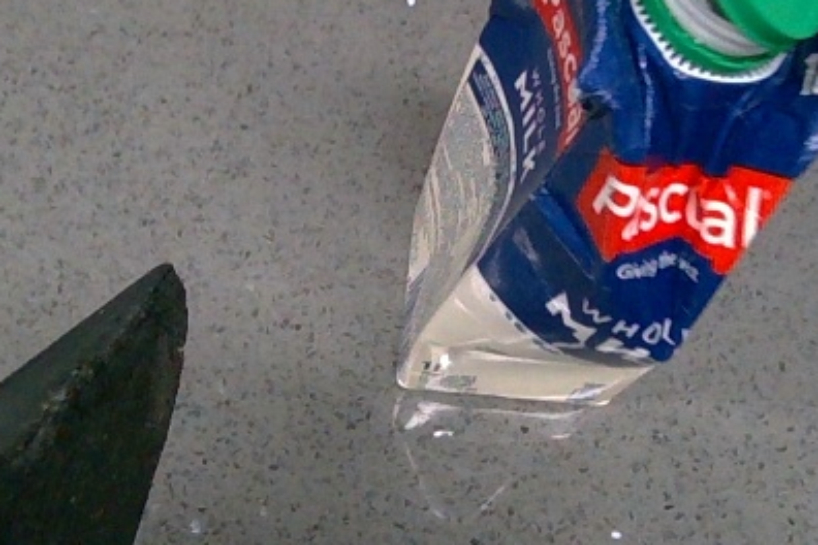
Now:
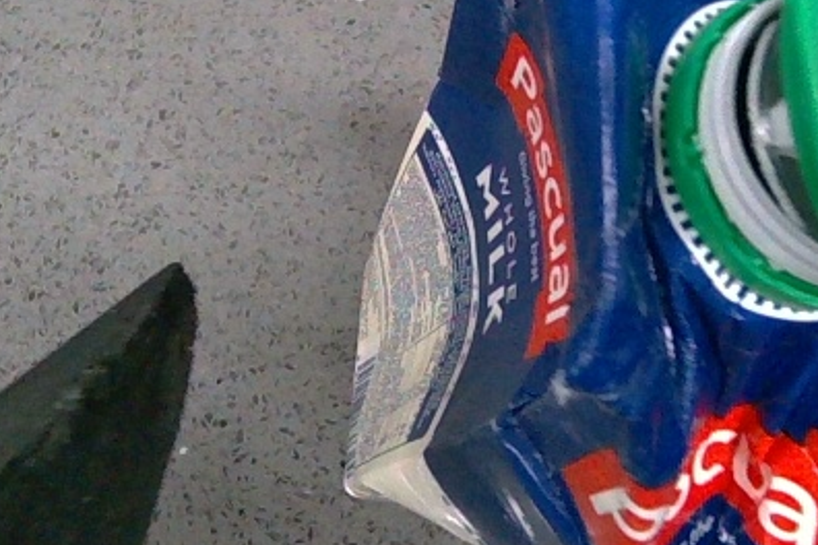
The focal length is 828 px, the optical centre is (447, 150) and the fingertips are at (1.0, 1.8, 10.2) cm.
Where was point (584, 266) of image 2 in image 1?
[586, 40]
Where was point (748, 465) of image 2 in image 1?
[695, 210]
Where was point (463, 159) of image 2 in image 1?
[505, 73]
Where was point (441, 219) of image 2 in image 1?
[485, 128]
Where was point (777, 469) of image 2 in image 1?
[710, 198]
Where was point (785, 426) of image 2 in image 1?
[714, 169]
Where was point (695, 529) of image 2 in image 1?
[663, 255]
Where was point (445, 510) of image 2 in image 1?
[491, 310]
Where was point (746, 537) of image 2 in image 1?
[695, 255]
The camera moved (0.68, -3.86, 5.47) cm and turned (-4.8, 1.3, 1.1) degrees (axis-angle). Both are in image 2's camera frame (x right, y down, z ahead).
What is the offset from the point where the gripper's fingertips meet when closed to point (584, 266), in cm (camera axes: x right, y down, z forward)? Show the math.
Match in image 1: (586, 40)
Lens distortion: small
With the camera's turn undone = (586, 40) rotated by (4.8, -1.3, -1.1) degrees = (566, -34)
Disparity in y = -34 - 266 = -300 px
Pixels from centre = -34 - 150 = -184 px
Depth = (focal length * move down - pixels from centre * move ahead) / disparity = (828 * (-3.86) - (-184) * 5.47) / (-300) = (-3196.08 - (-1006.48)) / (-300) = -2189.6 / (-300) = 7.3 cm
Right of the camera = (x - centre x) * depth / focal length = (584 - 447) * 7.3 / 828 = 1.2 cm
Down from the camera = (y - centre y) * depth / focal length = (266 - 150) * 7.3 / 828 = 1.0 cm
Offset = (right, down, depth) - fingertips = (1.2, 1.0, 7.3) - (1.0, 1.8, 10.2) = (0.2, -0.8, -2.9) cm
Between the fingers? no
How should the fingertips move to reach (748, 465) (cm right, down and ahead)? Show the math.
Match in image 1: (695, 210)
Lens distortion: small
With the camera's turn undone = (695, 210) rotated by (4.8, -1.3, -1.1) degrees = (675, 136)
Disparity in y = 136 - 465 = -329 px
Pixels from centre = 136 - 150 = -14 px
Depth = (focal length * move down - pixels from centre * move ahead) / disparity = (828 * (-3.86) - (-14) * 5.47) / (-329) = (-3196.08 - (-76.58)) / (-329) = -3119.5 / (-329) = 9.5 cm
Right of the camera = (x - centre x) * depth / focal length = (748 - 447) * 9.5 / 828 = 3.5 cm
Down from the camera = (y - centre y) * depth / focal length = (465 - 150) * 9.5 / 828 = 3.6 cm
Offset = (right, down, depth) - fingertips = (3.5, 3.6, 9.5) - (1.0, 1.8, 10.2) = (2.5, 1.8, -0.7) cm
Between the fingers? maybe
